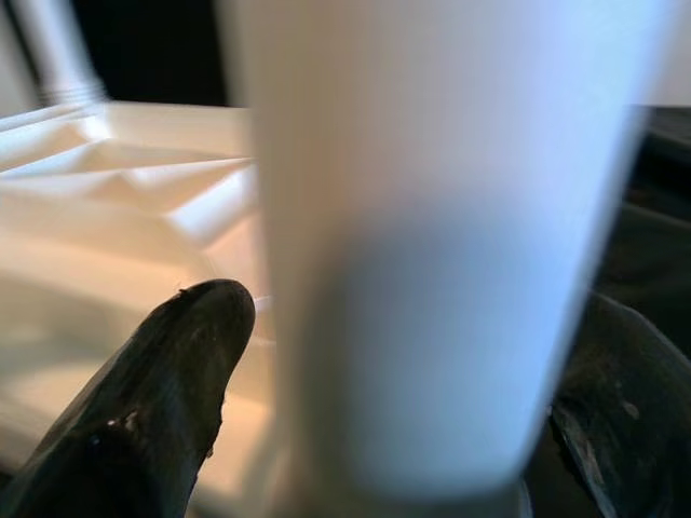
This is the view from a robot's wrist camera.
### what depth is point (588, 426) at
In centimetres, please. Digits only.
7.3

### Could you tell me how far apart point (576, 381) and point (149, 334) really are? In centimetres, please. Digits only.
7.1

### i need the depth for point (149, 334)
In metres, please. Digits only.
0.070

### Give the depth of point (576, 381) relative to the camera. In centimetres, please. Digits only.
7.3

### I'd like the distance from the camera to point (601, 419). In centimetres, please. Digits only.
7.0

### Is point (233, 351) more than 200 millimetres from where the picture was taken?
no

